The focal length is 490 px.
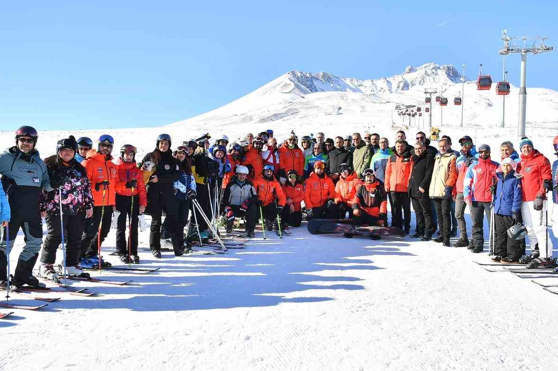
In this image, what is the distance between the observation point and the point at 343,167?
1060 cm

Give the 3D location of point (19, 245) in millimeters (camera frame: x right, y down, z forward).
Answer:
(-4468, 1035, 8379)

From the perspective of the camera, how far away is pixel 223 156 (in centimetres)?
1003

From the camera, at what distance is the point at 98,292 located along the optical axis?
5.51m

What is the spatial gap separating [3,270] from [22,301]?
0.74 m

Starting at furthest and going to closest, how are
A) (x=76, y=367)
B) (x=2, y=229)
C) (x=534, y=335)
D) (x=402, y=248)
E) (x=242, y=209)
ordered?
(x=242, y=209) > (x=402, y=248) > (x=2, y=229) > (x=534, y=335) > (x=76, y=367)

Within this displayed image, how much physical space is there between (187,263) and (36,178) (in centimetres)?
255

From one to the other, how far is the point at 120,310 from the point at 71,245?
1.71 meters

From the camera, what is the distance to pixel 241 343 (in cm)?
391

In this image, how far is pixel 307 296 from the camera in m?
5.33

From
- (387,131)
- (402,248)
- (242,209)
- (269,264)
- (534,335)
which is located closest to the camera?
(534,335)

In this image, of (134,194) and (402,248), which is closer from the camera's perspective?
(134,194)

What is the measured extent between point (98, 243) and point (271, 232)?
13.6 feet

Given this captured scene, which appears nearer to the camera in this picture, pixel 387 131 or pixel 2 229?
pixel 2 229

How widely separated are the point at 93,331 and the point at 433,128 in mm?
14724

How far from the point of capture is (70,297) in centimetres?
524

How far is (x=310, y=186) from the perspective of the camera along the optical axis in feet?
35.8

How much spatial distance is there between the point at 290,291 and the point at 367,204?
5.08 meters

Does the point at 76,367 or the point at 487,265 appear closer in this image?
the point at 76,367

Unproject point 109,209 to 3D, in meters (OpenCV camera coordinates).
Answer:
(-2.41, 0.34, 6.92)

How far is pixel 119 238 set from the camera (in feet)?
24.3

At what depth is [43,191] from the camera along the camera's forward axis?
5.83m

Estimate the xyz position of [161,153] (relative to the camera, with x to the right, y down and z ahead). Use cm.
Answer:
(-183, -50, 754)
